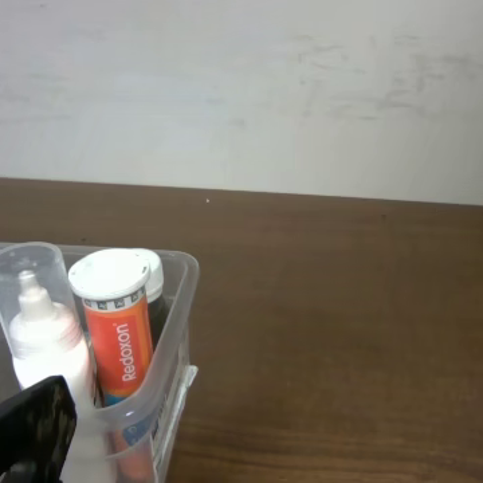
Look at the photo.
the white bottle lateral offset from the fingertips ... left by 10.0 cm
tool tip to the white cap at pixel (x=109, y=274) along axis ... 9.5 cm
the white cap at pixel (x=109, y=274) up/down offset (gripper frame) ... down by 2.2 cm
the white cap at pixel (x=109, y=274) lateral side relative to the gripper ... left
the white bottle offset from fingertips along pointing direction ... 7.7 cm
